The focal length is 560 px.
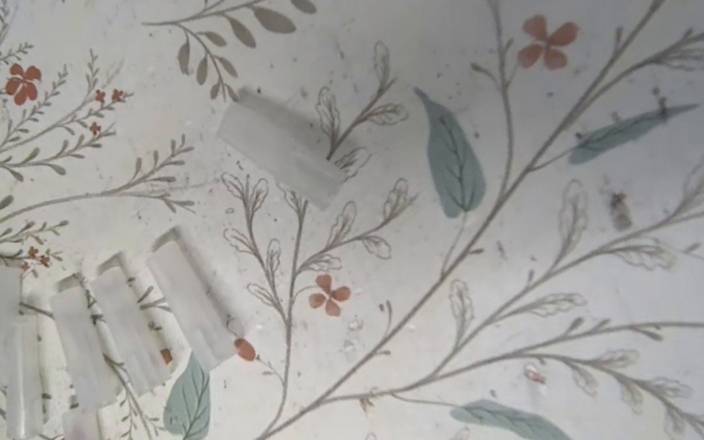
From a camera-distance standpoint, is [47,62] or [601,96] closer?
[601,96]

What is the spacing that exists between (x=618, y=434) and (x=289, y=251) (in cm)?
10.1

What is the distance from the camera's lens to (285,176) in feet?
0.567

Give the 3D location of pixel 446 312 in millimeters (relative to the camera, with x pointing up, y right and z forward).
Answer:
(-25, 25, 169)

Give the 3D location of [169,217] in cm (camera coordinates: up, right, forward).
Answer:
(0.1, -6.2, 18.0)

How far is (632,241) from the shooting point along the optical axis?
0.527 ft

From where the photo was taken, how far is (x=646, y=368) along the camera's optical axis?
0.534 feet

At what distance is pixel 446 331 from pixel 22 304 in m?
0.150

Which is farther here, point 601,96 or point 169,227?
point 169,227

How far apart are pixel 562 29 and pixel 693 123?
3.8cm

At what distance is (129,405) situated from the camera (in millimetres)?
188

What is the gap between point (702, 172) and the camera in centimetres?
15.7

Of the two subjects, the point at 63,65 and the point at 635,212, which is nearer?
the point at 635,212

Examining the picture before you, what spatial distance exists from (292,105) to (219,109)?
2.4 cm

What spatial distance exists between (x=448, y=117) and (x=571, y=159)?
3.3 cm

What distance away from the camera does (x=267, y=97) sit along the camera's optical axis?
17.1 cm

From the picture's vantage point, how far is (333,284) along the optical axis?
0.173 meters

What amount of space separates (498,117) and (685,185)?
47 mm

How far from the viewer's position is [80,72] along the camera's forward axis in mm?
180

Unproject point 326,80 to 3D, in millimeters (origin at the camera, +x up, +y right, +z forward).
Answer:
(39, -9, 169)

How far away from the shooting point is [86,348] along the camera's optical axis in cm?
17.8
